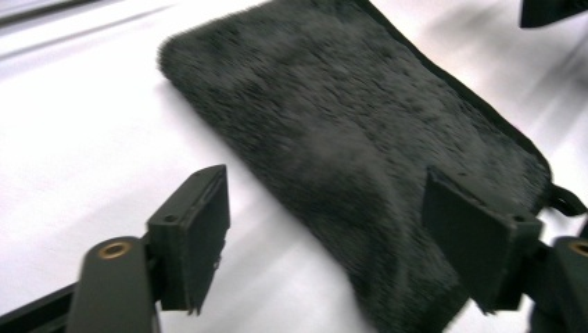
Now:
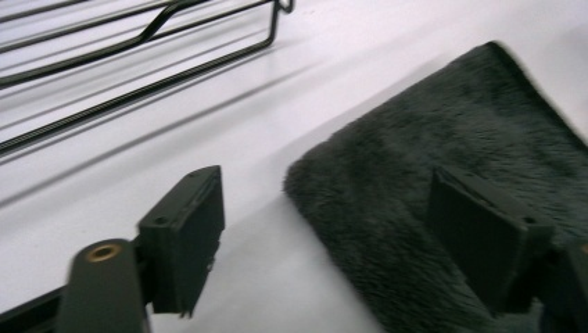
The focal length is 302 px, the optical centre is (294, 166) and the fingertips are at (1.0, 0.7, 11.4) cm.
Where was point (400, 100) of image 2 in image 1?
[255, 8]
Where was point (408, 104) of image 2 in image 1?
[263, 11]
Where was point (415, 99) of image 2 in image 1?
[270, 8]
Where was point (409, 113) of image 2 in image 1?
[264, 16]
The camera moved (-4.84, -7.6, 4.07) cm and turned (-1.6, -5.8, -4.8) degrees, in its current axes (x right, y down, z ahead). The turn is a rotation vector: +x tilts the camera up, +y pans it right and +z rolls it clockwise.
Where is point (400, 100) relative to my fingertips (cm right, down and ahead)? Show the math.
Same point in image 1: (255, 8)
Lens distortion: small
Corrected for the turn = (255, 8) rotated by (1.6, 5.8, 4.8) degrees = (299, -3)
Disparity in y = -3 - 100 = -103 px
Pixels from centre = -3 - 166 = -169 px
Depth = (focal length · move down - pixels from centre · move ahead) / disparity = (302 · (-7.6) - (-169) · 4.07) / (-103) = (-2295.2 - (-687.83)) / (-103) = -1607.37 / (-103) = 15.6 cm
Right of the camera = (x - centre x) · depth / focal length = (400 - 294) · 15.6 / 302 = 5.5 cm
Down from the camera = (y - centre y) · depth / focal length = (100 - 166) · 15.6 / 302 = -3.4 cm
From the fingertips = (right, down, depth) - fingertips = (5.5, -3.4, 15.6) - (1.0, 0.7, 11.4) = (4.5, -4.1, 4.2) cm
Between the fingers? no
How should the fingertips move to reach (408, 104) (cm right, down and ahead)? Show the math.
Same point in image 1: (263, 11)
Lens distortion: small
Corrected for the turn = (263, 11) rotated by (1.6, 5.8, 4.8) degrees = (307, 0)
Disparity in y = 0 - 104 = -104 px
Pixels from centre = 0 - 166 = -166 px
Depth = (focal length · move down - pixels from centre · move ahead) / disparity = (302 · (-7.6) - (-166) · 4.07) / (-104) = (-2295.2 - (-675.62)) / (-104) = -1619.58 / (-104) = 15.6 cm
Right of the camera = (x - centre x) · depth / focal length = (408 - 294) · 15.6 / 302 = 5.9 cm
Down from the camera = (y - centre y) · depth / focal length = (104 - 166) · 15.6 / 302 = -3.2 cm
From the fingertips = (right, down, depth) - fingertips = (5.9, -3.2, 15.6) - (1.0, 0.7, 11.4) = (4.9, -3.9, 4.2) cm
Between the fingers? no
